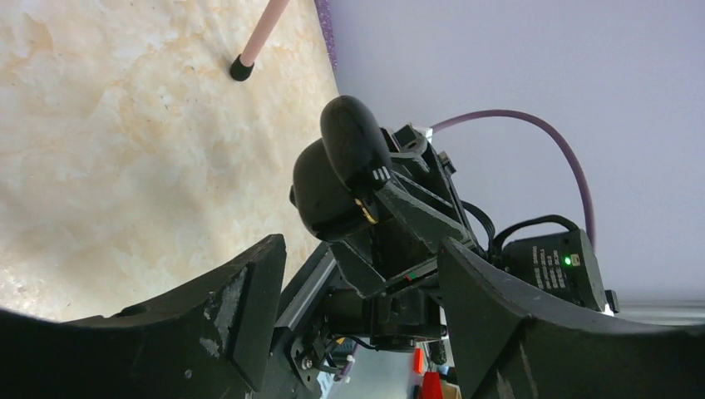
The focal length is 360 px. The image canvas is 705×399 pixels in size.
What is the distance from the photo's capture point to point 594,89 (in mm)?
547

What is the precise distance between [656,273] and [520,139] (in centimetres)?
34.9

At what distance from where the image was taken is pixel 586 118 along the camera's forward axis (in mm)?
567

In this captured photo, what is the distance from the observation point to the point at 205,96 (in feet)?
1.09

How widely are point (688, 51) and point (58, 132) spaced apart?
71.5 centimetres

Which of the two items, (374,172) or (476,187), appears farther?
(476,187)

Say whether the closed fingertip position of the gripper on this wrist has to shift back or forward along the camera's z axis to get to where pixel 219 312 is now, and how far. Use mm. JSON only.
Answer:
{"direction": "back", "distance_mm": 68}

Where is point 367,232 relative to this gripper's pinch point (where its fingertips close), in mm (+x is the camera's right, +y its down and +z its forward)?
(5, 0, 62)

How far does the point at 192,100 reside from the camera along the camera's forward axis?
1.038 ft

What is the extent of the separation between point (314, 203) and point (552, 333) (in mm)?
108

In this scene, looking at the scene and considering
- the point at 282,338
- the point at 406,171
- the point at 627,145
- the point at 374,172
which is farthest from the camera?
the point at 627,145

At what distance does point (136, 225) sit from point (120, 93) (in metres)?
0.10

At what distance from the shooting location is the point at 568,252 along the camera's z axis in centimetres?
23.4

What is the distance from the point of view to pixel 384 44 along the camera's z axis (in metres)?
0.62

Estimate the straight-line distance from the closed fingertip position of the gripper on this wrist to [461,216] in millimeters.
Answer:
98

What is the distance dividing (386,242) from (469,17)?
491 millimetres

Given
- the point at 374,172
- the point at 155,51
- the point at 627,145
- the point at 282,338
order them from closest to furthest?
the point at 374,172 → the point at 155,51 → the point at 282,338 → the point at 627,145

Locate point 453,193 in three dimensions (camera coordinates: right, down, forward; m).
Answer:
(0.063, -0.004, 0.237)

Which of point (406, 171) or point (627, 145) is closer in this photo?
point (406, 171)

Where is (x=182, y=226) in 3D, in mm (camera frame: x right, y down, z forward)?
(-145, 22, 294)

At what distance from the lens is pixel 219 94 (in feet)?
1.15

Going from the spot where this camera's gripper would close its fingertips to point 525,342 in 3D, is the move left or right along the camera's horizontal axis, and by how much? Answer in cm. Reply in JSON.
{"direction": "right", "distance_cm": 3.3}

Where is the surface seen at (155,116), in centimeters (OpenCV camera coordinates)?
(-16.0, -6.5, 28.0)

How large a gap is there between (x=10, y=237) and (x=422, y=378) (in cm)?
86.7

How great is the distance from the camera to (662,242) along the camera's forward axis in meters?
0.61

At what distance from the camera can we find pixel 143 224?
262 millimetres

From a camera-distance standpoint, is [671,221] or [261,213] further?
[671,221]
